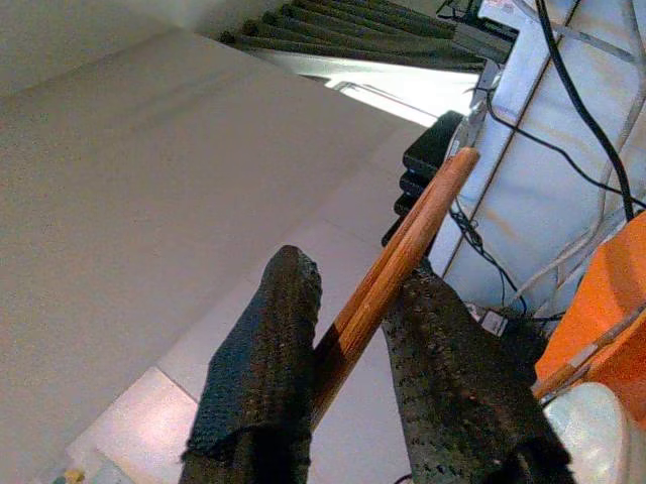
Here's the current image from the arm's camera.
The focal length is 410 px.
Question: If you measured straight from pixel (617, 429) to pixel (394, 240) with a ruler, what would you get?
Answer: The straight-line distance between pixel (617, 429) and pixel (394, 240) is 18.4cm.

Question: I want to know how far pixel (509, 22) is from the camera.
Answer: From the viewpoint of this photo, pixel (509, 22) is 46.1cm away.

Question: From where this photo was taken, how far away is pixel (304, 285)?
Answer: The photo places pixel (304, 285) at a depth of 8.0cm.

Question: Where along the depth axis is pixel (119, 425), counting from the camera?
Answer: From the viewpoint of this photo, pixel (119, 425) is 79.7cm away.

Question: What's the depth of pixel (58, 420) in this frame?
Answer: Pixel (58, 420) sits 80.4cm from the camera.

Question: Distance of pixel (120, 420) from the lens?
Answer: Measured from the camera, pixel (120, 420) is 80.2cm away.

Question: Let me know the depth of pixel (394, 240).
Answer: The camera is separated from pixel (394, 240) by 9.6cm.

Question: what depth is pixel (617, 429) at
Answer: Pixel (617, 429) appears at a camera distance of 19.4cm.

